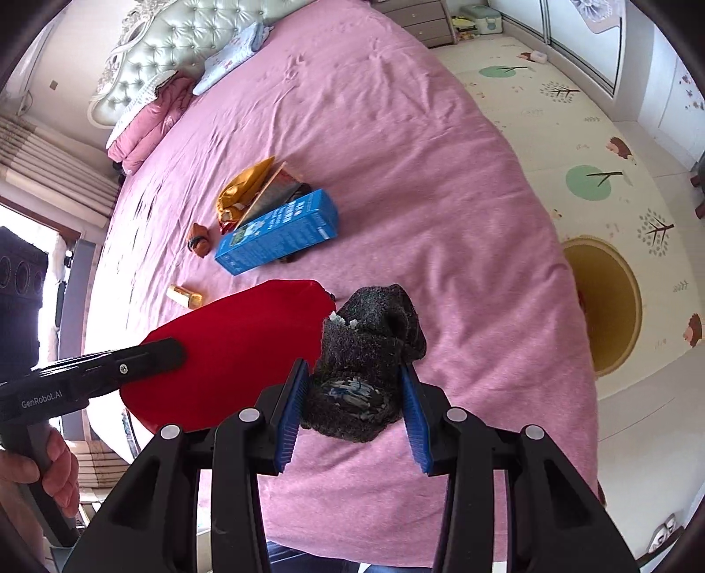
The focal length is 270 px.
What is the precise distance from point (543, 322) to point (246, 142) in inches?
25.41

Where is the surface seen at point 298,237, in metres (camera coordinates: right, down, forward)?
(-0.063, -0.071, 0.314)

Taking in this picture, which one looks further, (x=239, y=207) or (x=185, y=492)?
(x=239, y=207)

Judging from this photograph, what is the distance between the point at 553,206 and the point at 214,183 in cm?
97.9

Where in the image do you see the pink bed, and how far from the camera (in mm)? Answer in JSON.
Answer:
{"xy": [419, 154], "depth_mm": 314}

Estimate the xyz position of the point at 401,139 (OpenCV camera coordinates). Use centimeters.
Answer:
(7.2, -22.3, 33.3)

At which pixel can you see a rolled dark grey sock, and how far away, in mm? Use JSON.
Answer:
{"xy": [370, 353], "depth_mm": 110}

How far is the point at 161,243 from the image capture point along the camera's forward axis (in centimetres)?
59.9

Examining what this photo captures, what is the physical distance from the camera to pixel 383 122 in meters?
0.355

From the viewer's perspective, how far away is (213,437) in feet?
0.227

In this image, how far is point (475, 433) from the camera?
0.065 meters

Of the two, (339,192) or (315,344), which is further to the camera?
(339,192)

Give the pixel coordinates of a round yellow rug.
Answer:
[608,304]

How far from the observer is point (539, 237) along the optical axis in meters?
0.237

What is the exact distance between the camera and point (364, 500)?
0.221m

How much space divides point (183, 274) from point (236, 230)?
0.807ft

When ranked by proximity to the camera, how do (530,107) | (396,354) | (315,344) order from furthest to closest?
(530,107), (315,344), (396,354)

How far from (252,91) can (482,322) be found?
90.3 cm

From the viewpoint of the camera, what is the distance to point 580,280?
51.2 centimetres

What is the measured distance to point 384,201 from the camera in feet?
1.043

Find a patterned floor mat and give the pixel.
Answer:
[595, 132]
